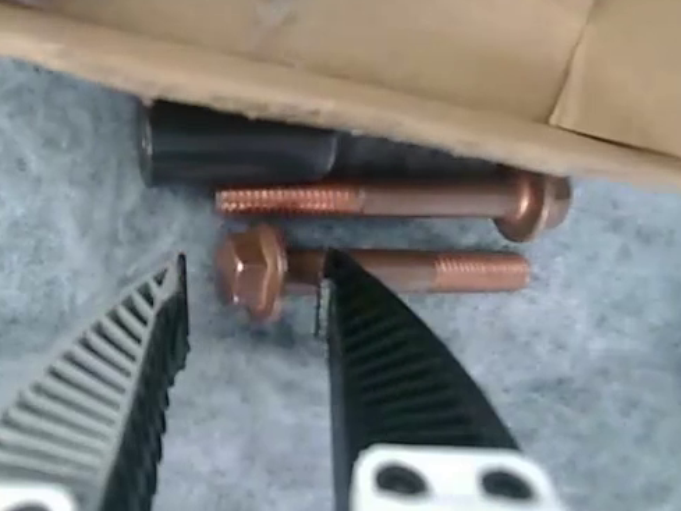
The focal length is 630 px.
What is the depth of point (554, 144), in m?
0.11
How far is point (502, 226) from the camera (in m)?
0.14
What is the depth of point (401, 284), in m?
0.14
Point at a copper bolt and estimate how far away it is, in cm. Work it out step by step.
Location: (527, 203)
Endpoints: (216, 206), (568, 206)
Size in pixels = 568 − 216 = 352 px
Actual size ≈ 7.4 cm
Depth = focal length × actual size ÷ size in pixels = 630 × 7.4 ÷ 352 = 13.2 cm
